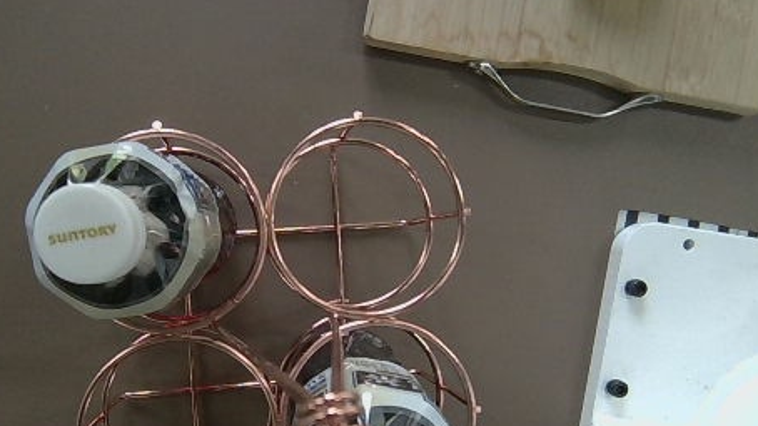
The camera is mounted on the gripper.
Estimate the distance from the camera to the white cap at (x=89, y=229). Measure in inches. No need to be exact. Don't use digits.
Nine inches.
